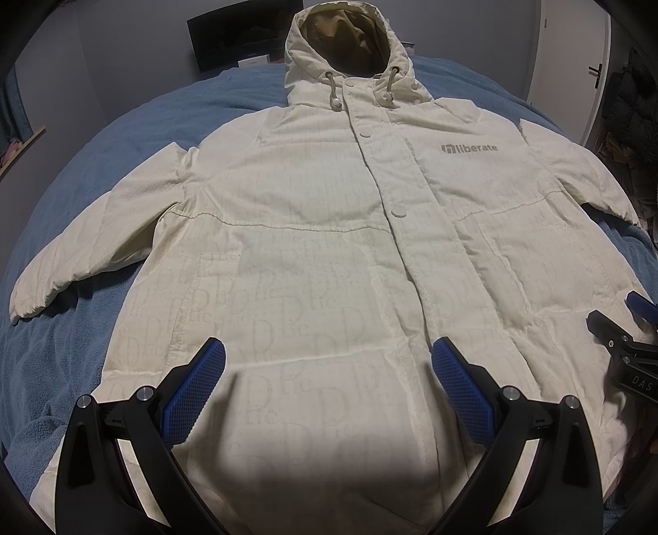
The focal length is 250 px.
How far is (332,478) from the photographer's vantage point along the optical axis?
8.7cm

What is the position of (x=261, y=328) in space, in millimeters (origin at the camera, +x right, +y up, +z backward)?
(-42, -35, -151)

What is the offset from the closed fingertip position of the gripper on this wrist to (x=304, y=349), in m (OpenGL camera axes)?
(-0.014, -0.010, -0.011)

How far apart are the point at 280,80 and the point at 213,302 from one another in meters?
0.711

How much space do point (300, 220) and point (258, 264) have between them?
5.4 centimetres

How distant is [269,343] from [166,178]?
266mm

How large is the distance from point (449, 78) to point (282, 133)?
24.50 inches

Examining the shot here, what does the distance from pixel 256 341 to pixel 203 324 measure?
0.042 metres

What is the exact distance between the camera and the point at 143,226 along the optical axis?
0.202 m

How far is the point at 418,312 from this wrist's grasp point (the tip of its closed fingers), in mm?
60

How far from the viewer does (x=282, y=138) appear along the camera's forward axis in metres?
0.298

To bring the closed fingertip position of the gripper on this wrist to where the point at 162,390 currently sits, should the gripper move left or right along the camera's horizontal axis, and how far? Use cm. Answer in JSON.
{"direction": "left", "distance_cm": 5.7}

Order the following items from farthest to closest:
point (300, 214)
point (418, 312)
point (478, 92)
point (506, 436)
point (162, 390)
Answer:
point (478, 92) > point (300, 214) > point (418, 312) > point (162, 390) > point (506, 436)

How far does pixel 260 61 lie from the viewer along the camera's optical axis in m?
1.081

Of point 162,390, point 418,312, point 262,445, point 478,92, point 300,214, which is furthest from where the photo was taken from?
point 478,92

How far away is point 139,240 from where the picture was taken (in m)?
0.203

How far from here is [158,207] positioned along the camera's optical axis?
0.218 meters

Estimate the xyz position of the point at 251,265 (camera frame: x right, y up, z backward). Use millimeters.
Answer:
(-59, 5, -185)

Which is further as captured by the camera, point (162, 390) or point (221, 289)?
point (221, 289)

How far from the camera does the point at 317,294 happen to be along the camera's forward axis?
165 millimetres

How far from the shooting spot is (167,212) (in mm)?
215

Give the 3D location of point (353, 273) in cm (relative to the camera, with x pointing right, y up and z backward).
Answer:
(1.6, -0.1, -17.5)

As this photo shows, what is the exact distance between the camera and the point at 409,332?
0.145 meters

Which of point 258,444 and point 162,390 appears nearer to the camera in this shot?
point 162,390

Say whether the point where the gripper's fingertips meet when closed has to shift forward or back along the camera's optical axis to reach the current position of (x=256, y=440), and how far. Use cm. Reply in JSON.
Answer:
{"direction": "back", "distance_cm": 3.0}

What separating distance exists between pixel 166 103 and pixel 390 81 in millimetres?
860

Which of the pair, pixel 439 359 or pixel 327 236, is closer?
pixel 439 359
